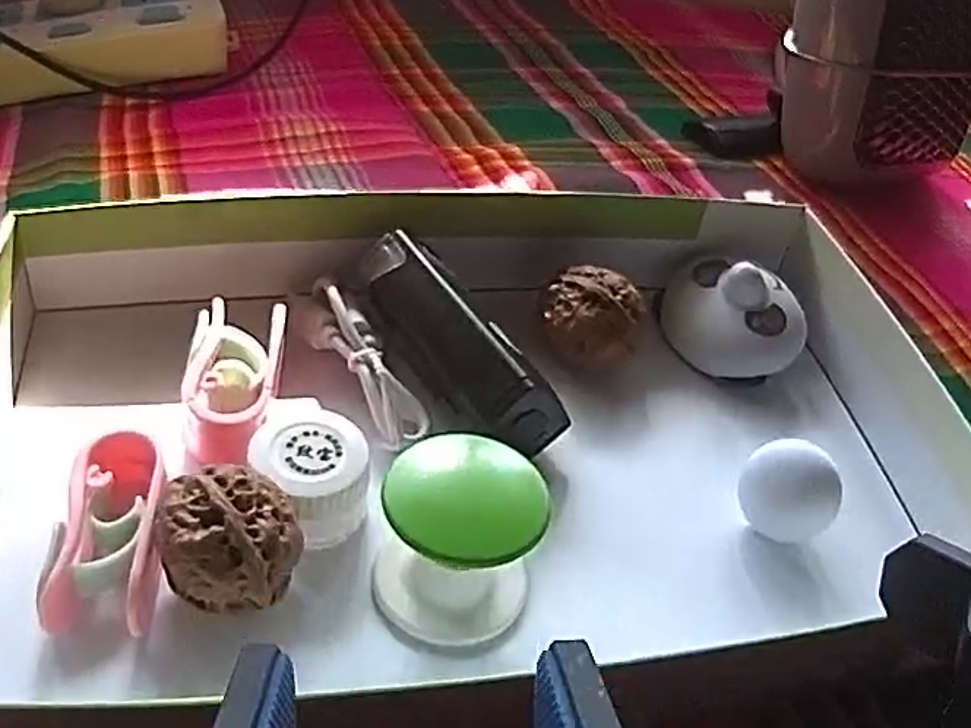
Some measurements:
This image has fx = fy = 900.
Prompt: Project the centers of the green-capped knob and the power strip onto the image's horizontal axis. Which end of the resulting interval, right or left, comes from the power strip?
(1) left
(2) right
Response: (1) left

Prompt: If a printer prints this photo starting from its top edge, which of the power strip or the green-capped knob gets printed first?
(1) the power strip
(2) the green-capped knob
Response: (1) the power strip

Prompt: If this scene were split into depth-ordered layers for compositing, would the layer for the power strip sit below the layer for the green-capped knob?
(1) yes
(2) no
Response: (1) yes

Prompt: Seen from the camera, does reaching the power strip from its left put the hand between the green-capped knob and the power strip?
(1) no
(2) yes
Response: (1) no

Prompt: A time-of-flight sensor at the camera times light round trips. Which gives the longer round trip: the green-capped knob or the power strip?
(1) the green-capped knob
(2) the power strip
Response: (2) the power strip

